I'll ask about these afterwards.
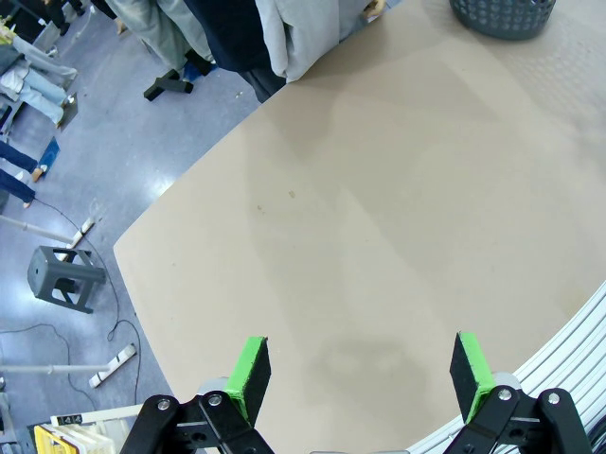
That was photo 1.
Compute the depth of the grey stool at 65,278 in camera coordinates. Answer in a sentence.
I'd estimate 164.9 cm.
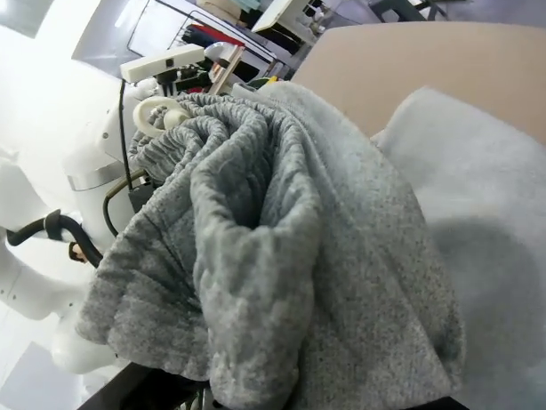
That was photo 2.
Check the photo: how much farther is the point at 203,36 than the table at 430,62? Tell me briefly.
Around 308.6 cm deeper.
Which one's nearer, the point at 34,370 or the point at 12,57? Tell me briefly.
Should be the point at 34,370.
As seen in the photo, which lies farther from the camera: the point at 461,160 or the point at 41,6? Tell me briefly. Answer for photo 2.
The point at 41,6, by depth.
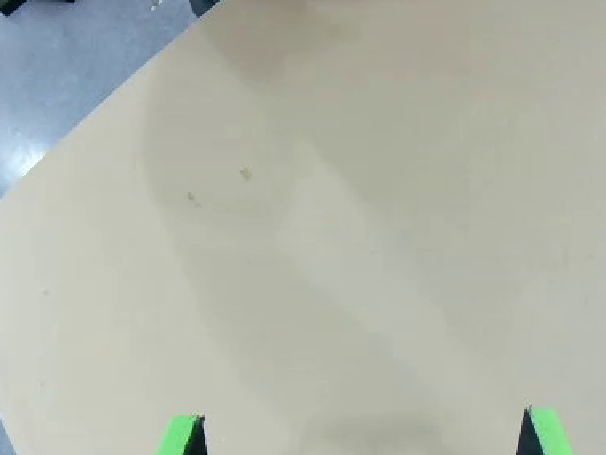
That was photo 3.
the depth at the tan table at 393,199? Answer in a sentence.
It's roughly 47.9 cm from the lens.
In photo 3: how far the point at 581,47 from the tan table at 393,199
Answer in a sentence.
That's roughly 22.1 cm.
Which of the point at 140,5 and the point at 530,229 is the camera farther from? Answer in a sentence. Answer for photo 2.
My answer is the point at 140,5.
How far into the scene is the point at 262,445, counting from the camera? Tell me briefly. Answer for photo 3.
Roughly 46.0 cm from the viewpoint.
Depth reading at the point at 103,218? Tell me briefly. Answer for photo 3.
56.2 cm or so.
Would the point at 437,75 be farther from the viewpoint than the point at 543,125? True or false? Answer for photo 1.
True
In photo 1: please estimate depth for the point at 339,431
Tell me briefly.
About 41.8 cm from the camera.
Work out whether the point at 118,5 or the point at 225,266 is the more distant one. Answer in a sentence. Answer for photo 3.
That would be the point at 118,5.
